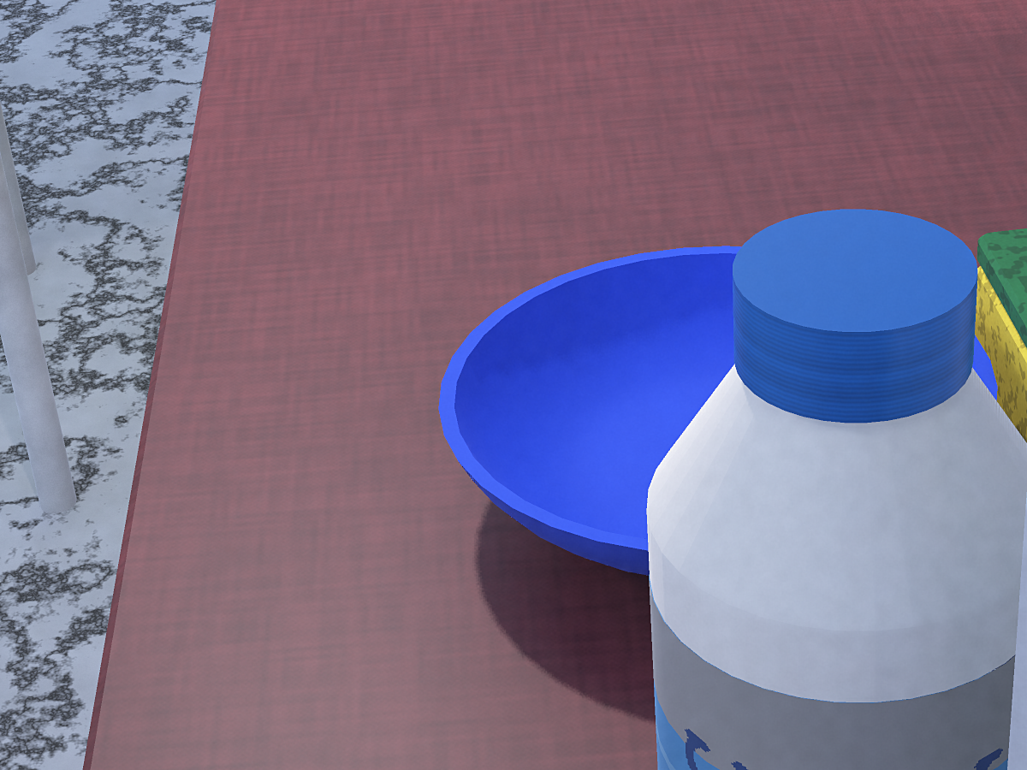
* **depth order the bottle at (841, 518) vs the point at (573, 480) - farther:** The point at (573, 480)
* **depth order the point at (979, 299) vs the point at (686, 47) - farther:** The point at (686, 47)
* **depth order the point at (738, 482) vs the point at (34, 340) - farther:** The point at (34, 340)
* **depth of the point at (424, 689):** 39 cm
* **the point at (532, 465) depth estimate:** 43 cm
* **Distance (the bottle at (841, 518), the point at (34, 340)):** 140 cm
